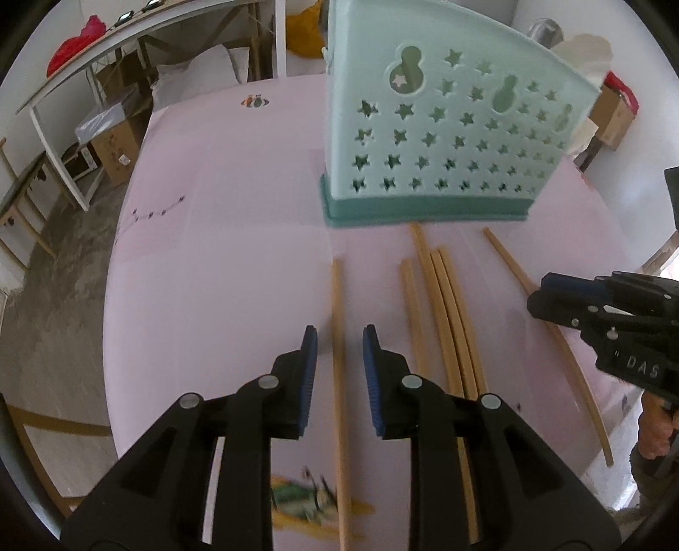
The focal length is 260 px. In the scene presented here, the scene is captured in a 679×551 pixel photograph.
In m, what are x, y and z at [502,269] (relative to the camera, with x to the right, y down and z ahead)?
(0.115, 0.000, 0.160)

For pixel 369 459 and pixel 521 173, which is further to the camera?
pixel 521 173

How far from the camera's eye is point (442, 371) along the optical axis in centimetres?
12.4

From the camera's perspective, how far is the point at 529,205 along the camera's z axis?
179mm

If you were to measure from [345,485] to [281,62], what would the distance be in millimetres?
965

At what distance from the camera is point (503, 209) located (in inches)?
7.03

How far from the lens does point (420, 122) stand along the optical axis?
0.112 m

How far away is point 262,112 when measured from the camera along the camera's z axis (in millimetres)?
262

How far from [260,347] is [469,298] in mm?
126

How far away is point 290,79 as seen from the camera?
340 mm

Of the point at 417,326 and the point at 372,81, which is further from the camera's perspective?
the point at 417,326

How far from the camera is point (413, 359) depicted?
0.416 feet

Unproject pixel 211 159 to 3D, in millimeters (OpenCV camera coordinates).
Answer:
(-123, -104, 209)

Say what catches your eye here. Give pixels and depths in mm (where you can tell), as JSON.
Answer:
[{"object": "pink tablecloth", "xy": [220, 263], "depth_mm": 150}, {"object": "printed aeroplane", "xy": [306, 496]}, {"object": "holder stand cardboard boxes", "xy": [114, 144]}, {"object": "mint-green star-punched utensil holder", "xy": [441, 140], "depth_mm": 122}]

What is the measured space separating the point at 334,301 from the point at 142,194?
0.207m

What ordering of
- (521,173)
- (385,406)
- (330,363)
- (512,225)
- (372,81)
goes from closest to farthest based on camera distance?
1. (385,406)
2. (372,81)
3. (330,363)
4. (521,173)
5. (512,225)

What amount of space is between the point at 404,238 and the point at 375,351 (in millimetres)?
94

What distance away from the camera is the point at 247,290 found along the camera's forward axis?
142mm
